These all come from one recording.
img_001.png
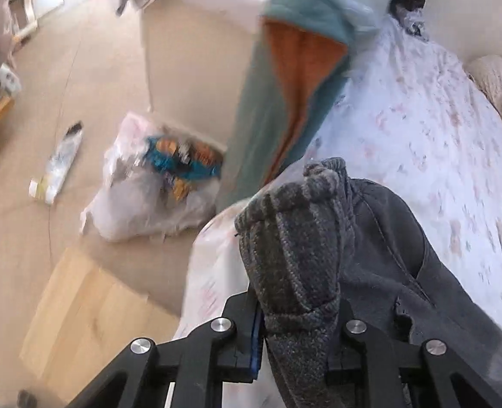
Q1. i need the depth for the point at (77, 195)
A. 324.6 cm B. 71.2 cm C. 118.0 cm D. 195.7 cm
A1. B

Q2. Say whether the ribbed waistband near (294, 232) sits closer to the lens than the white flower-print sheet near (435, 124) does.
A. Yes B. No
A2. A

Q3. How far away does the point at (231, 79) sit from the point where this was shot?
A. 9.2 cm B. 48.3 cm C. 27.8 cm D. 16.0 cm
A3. B

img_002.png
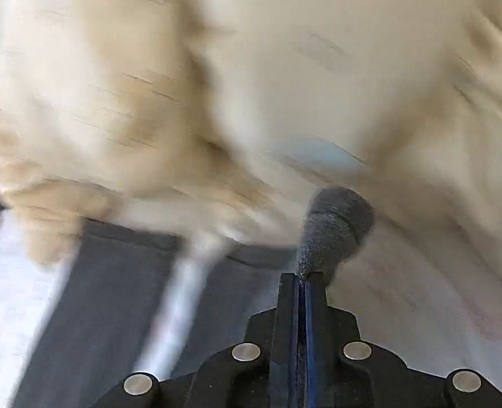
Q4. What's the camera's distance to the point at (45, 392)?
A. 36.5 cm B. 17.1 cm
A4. A

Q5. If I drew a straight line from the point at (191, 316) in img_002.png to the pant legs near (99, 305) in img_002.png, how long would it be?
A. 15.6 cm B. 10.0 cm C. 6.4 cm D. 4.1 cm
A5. A

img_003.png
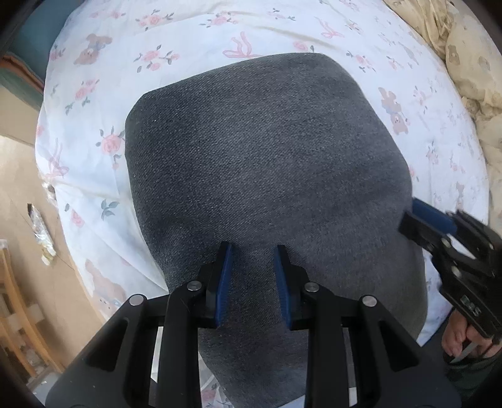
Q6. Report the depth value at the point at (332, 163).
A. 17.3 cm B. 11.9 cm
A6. B

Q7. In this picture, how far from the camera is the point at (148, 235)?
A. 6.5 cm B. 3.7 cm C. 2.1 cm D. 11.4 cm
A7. D

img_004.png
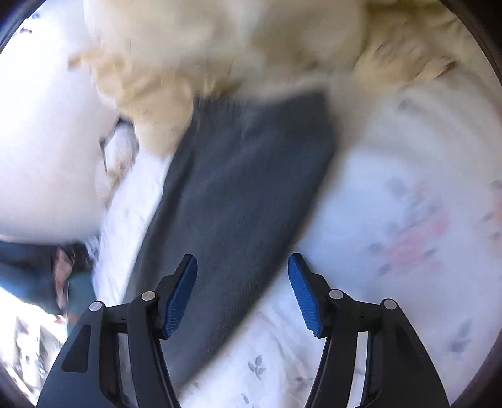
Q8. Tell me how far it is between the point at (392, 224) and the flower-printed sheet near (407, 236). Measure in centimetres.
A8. 1.0 cm

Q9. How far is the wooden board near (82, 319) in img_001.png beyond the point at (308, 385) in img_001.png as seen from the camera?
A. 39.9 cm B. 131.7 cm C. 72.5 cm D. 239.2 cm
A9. A

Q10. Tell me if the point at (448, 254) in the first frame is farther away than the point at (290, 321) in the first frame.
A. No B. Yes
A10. B

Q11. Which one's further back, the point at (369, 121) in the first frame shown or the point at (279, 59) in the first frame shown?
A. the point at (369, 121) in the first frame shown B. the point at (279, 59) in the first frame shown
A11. A

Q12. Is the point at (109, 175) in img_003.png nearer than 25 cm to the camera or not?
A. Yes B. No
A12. A

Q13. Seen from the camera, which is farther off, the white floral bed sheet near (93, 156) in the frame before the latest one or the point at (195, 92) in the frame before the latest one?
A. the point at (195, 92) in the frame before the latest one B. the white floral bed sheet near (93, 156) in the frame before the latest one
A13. B

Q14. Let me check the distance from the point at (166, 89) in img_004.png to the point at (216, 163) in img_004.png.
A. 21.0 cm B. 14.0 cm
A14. B

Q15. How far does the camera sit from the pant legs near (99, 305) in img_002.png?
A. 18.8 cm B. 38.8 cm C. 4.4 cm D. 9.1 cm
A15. B

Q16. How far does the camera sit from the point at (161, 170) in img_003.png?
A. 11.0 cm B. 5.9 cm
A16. A

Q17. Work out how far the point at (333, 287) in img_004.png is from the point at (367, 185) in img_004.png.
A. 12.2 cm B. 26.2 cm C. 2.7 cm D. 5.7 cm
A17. D

